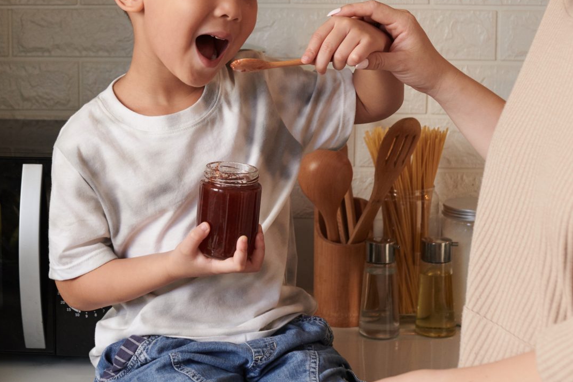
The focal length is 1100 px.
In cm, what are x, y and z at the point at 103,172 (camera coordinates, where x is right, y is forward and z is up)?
(-22, 134, 2)

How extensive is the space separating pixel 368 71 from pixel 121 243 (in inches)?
14.7

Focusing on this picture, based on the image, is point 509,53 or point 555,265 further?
point 509,53

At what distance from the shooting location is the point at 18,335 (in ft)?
5.17

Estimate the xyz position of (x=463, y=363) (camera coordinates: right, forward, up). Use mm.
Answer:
(169, 1092, -164)

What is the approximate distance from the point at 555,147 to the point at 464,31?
0.98 metres

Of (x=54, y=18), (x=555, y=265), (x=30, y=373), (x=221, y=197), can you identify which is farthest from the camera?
(x=54, y=18)

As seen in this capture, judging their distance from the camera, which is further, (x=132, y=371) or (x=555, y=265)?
(x=132, y=371)

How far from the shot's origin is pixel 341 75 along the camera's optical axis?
1.40 m

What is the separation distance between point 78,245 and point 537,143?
1.90 ft

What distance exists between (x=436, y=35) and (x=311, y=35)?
8.6 inches

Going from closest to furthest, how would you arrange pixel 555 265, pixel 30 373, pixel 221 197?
pixel 555 265
pixel 221 197
pixel 30 373

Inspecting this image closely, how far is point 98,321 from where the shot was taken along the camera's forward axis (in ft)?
4.93

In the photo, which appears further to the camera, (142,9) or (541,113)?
(142,9)

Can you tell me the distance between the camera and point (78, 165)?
4.38 feet

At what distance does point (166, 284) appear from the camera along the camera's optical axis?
1349mm

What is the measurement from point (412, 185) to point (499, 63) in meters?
0.29

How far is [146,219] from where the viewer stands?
1353 millimetres

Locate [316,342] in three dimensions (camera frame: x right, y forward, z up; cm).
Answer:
(4, 141, -19)

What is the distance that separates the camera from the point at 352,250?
177 centimetres

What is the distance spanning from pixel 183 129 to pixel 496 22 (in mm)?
788

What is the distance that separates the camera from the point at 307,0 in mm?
1914

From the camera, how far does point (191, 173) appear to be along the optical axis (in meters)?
1.35
